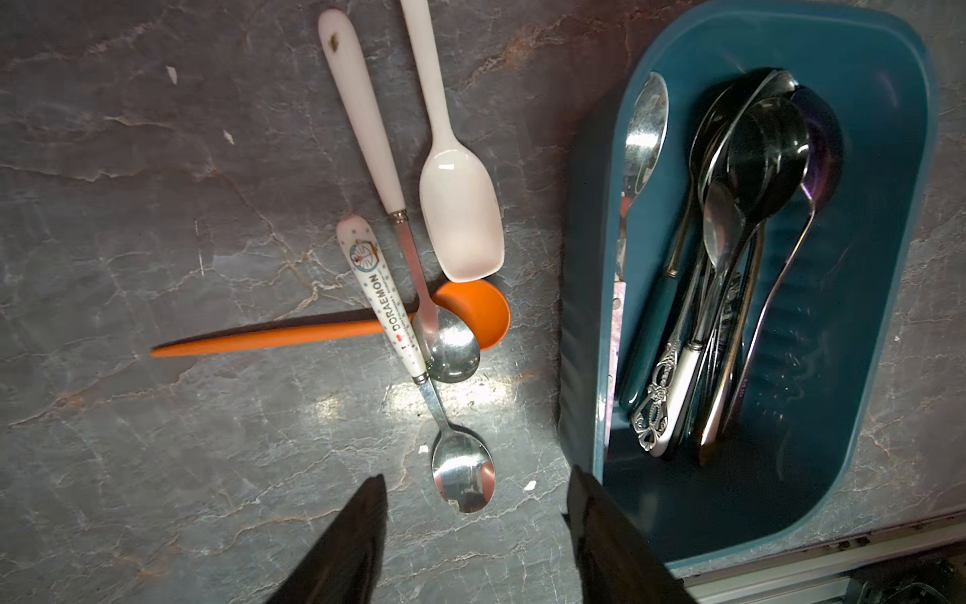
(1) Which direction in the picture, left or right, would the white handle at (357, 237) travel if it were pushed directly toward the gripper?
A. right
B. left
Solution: A.
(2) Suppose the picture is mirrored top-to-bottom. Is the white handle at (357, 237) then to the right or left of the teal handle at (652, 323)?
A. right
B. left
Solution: B.
